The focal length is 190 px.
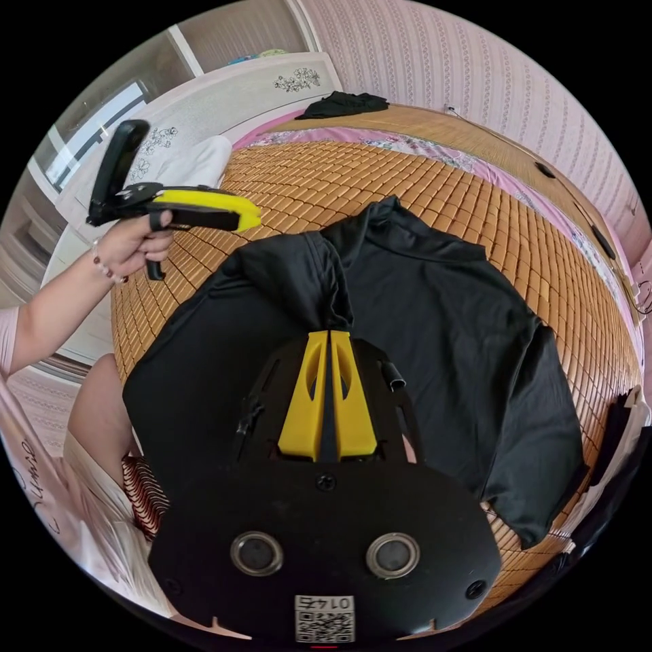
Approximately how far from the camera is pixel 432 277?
0.206 metres

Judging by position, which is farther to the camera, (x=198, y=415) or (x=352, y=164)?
(x=352, y=164)

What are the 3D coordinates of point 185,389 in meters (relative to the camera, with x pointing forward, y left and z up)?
(0.219, 0.200, -0.080)

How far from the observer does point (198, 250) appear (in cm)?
32.2

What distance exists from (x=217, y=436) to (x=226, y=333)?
0.441ft

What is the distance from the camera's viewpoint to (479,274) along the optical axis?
187mm

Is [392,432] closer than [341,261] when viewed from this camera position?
Yes

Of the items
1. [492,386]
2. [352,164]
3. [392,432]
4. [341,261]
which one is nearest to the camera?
[392,432]

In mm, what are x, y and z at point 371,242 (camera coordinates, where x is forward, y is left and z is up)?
(239, -61, 124)

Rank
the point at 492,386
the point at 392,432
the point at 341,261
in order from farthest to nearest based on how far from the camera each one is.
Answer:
the point at 341,261
the point at 492,386
the point at 392,432

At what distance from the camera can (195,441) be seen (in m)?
0.193

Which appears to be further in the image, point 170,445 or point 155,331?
point 155,331

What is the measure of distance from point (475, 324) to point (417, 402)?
11.0cm

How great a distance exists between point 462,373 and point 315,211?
0.319m

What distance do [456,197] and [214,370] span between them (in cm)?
47.9

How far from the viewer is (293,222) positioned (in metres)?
0.287

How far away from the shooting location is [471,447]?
0.140m

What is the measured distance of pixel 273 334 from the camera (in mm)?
224

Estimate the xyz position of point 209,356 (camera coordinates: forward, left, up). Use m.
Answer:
(0.228, 0.159, -0.032)

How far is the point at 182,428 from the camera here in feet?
0.659

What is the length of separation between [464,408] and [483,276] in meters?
0.160

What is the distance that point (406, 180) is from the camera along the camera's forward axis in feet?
0.926

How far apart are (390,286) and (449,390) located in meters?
0.132
